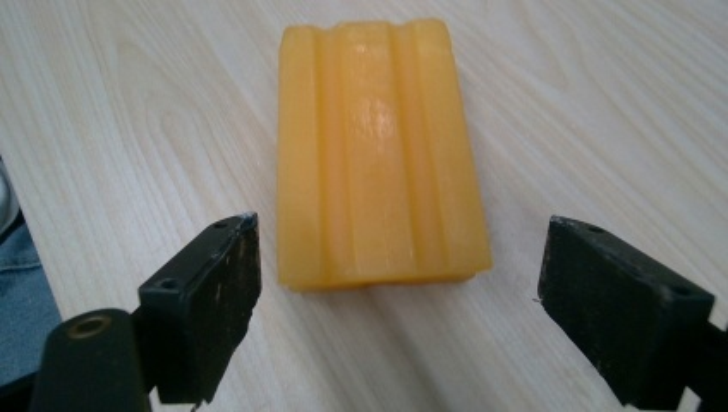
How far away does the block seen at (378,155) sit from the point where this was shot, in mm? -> Approx. 136 millimetres.
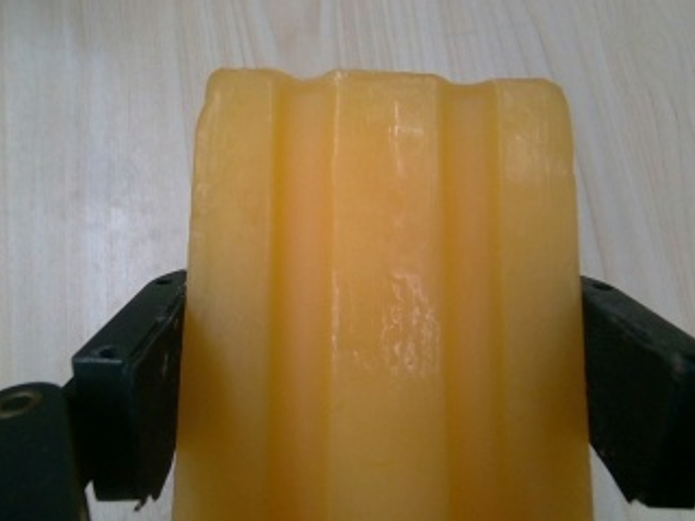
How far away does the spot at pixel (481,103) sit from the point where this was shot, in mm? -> Approx. 85 millimetres.
